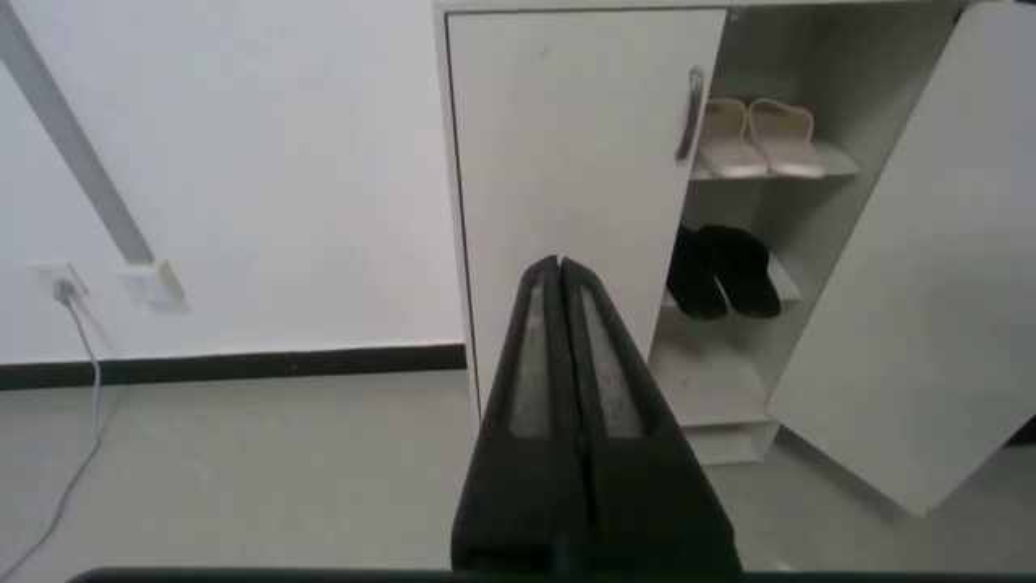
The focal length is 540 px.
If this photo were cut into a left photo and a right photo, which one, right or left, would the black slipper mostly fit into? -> right
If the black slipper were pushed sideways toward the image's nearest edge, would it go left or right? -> right
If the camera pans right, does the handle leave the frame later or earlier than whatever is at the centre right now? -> later
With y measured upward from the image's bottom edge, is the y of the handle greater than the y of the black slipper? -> yes
